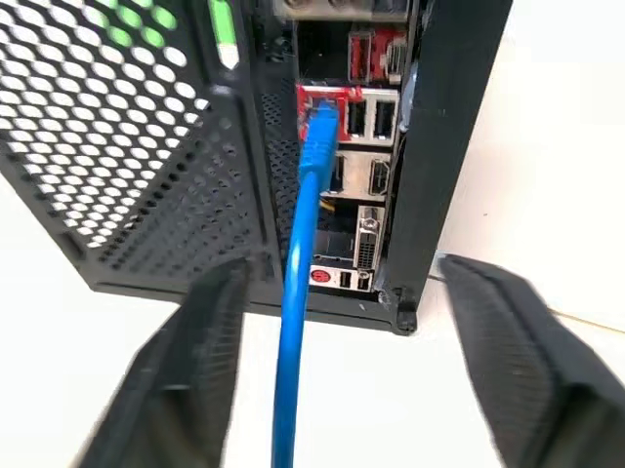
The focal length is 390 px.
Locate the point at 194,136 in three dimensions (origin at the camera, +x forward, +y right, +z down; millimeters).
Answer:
(130, -38, -33)

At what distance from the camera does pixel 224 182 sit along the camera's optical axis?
144 mm

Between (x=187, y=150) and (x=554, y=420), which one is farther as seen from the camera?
(x=187, y=150)

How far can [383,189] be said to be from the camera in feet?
0.465

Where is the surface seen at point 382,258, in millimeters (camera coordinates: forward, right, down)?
(170, 33, 11)

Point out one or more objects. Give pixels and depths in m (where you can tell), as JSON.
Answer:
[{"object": "port", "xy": [356, 118], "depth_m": 0.121}, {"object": "cable", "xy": [304, 284]}]

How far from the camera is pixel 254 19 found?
0.343 ft

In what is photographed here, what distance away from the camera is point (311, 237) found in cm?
9.2

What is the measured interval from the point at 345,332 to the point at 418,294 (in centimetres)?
4.7

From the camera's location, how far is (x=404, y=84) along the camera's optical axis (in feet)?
0.370

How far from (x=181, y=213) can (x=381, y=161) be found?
0.084 meters

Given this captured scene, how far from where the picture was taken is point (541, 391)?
0.062 metres

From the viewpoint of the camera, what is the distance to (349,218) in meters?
0.157

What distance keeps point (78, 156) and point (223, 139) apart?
0.060 meters

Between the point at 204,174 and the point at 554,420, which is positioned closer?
the point at 554,420

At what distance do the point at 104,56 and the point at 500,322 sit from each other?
0.413 ft

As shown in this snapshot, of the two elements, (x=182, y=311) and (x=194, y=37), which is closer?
(x=182, y=311)

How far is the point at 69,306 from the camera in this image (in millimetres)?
220
